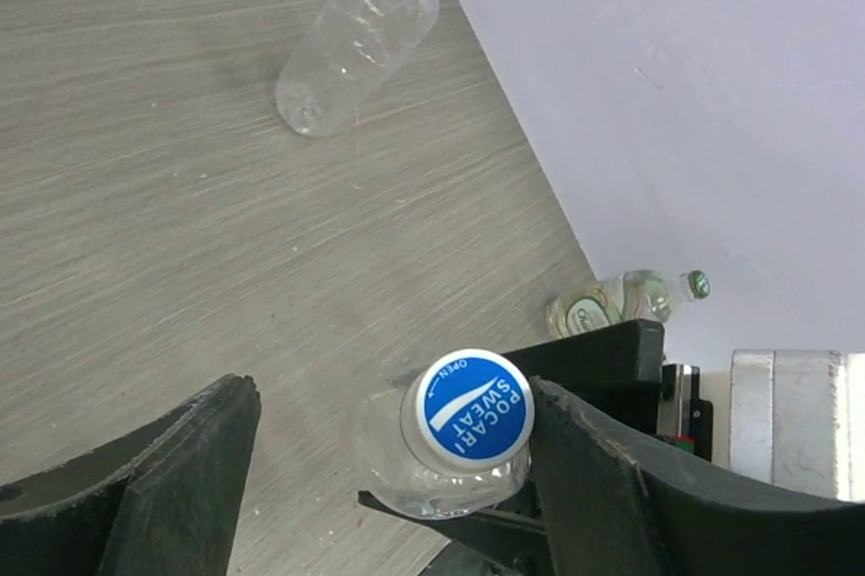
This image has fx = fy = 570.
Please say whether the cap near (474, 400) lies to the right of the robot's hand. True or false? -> true
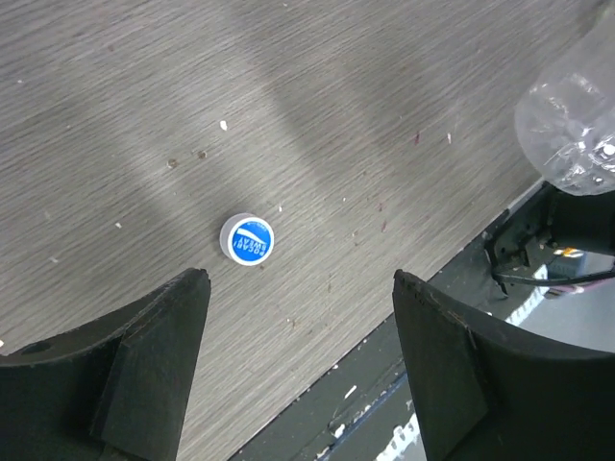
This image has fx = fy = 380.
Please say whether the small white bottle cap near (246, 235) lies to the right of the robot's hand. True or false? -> false
